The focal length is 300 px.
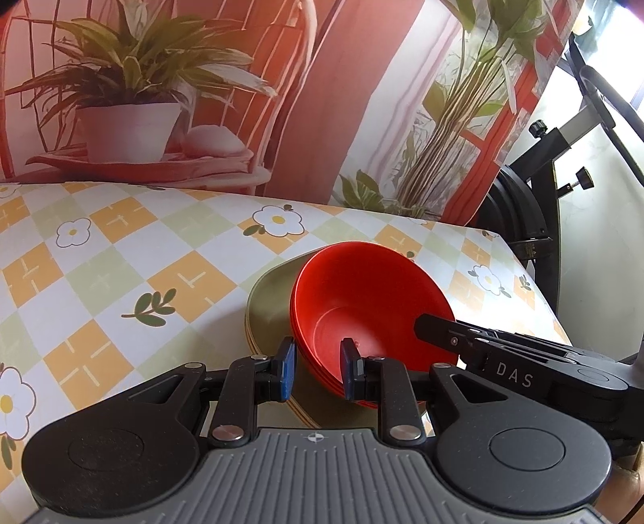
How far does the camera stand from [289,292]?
0.226 metres

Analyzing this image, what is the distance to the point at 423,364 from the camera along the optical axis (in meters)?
0.196

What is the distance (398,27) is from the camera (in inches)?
11.52

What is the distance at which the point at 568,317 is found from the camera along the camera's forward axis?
0.755m

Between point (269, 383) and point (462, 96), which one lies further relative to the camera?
point (462, 96)

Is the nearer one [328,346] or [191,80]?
[328,346]

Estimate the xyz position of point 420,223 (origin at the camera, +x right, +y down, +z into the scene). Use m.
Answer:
(0.162, -0.076, 0.444)

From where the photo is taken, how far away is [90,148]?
0.971ft

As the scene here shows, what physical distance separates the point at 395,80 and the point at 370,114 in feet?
0.229

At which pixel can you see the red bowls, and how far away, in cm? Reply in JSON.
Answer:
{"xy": [362, 306], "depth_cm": 22.5}

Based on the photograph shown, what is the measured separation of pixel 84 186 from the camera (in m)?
0.271

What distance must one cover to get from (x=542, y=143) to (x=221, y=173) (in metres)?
0.752

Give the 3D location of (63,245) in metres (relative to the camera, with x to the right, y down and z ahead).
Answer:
(-0.240, -0.026, 0.212)

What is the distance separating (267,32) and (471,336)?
0.367m

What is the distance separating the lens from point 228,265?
10.53 inches

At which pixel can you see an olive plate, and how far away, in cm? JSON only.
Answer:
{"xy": [268, 306], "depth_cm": 20.8}

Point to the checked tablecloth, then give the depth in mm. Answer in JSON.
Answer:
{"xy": [121, 262], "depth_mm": 228}

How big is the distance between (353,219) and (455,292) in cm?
16.4

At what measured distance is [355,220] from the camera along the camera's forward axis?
1.266 ft

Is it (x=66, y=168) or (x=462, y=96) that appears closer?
(x=66, y=168)
